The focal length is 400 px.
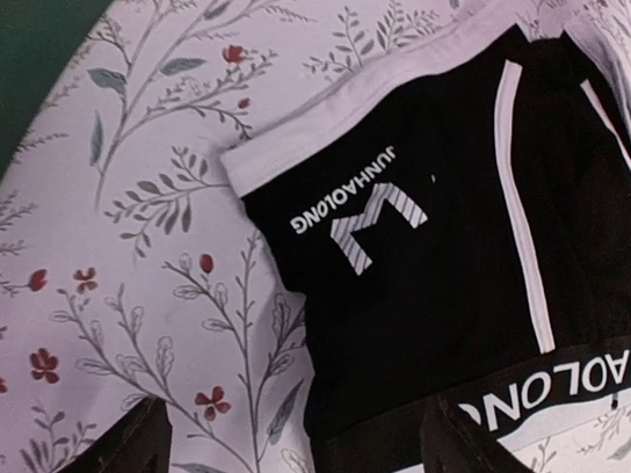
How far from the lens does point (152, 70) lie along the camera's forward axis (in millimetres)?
173

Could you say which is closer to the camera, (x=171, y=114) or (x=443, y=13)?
(x=171, y=114)

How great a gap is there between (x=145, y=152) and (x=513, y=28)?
21.2cm

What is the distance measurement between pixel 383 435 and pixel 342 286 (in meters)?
0.064

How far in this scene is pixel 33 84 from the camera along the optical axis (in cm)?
14.6

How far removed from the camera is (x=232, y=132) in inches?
6.71

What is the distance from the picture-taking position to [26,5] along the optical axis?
11.4 cm

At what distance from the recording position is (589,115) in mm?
185

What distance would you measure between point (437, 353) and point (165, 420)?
10.7cm

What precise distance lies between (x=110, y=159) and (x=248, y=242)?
76 mm

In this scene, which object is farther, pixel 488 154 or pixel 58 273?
pixel 488 154

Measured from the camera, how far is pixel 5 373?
13.8 cm

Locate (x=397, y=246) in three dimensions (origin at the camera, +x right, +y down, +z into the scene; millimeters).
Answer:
(30, 4, 145)

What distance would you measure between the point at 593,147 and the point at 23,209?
299 mm

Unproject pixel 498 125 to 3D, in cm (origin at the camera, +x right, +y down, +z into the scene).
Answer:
(9.1, -5.4, 17.7)

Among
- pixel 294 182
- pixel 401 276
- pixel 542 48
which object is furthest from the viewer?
pixel 542 48

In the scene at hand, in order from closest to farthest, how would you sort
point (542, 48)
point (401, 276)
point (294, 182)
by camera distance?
point (401, 276)
point (294, 182)
point (542, 48)

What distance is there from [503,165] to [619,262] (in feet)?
0.295

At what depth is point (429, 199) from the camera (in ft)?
0.491

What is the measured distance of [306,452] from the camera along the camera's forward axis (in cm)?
14.6

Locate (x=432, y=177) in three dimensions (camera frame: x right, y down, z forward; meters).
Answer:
(0.047, -0.023, 0.153)

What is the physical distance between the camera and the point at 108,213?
15.8cm

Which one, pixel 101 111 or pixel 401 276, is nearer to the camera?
pixel 401 276
